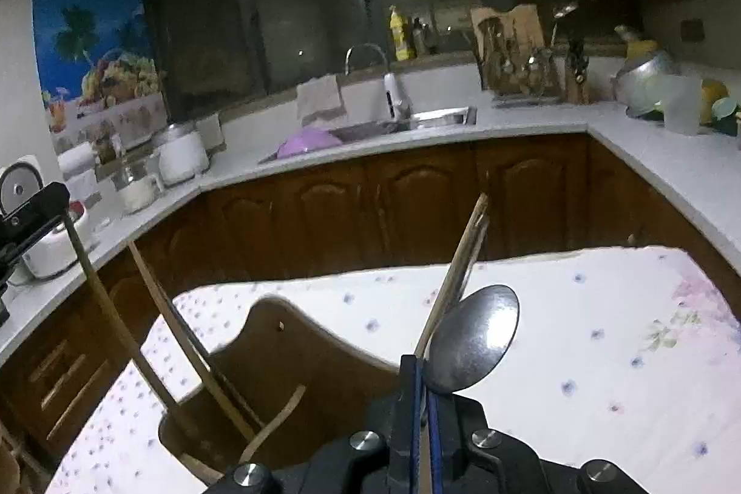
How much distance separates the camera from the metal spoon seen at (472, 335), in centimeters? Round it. 10
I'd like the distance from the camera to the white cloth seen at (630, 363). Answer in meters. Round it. 0.30
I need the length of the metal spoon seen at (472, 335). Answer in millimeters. 37
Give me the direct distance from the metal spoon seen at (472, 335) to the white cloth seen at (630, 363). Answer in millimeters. 282
